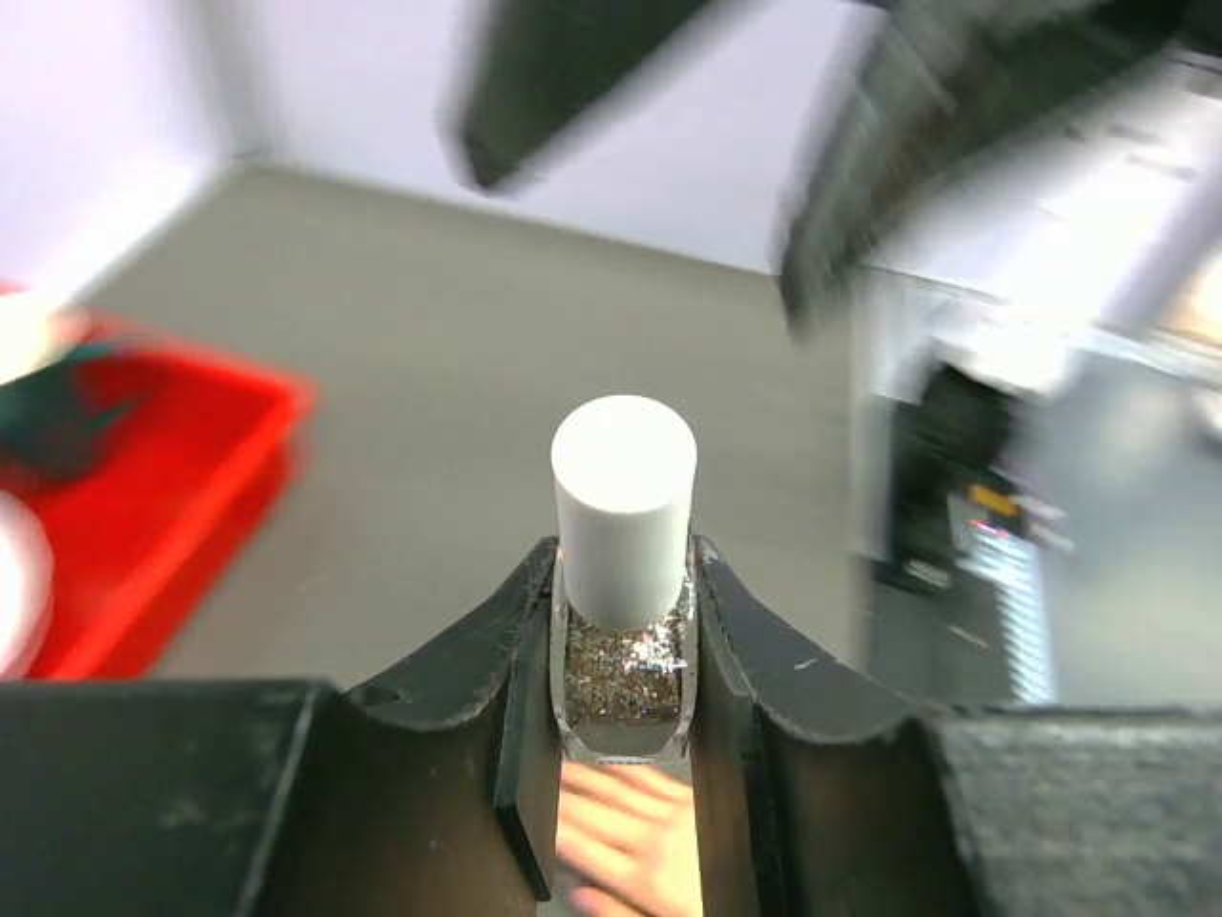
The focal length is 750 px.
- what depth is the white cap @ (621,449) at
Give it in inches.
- around 3.2 in
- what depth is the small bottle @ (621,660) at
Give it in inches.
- around 4.0 in
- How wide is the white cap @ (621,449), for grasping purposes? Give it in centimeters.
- around 1.5 cm
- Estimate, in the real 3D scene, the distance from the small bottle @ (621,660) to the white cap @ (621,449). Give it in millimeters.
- around 34 mm
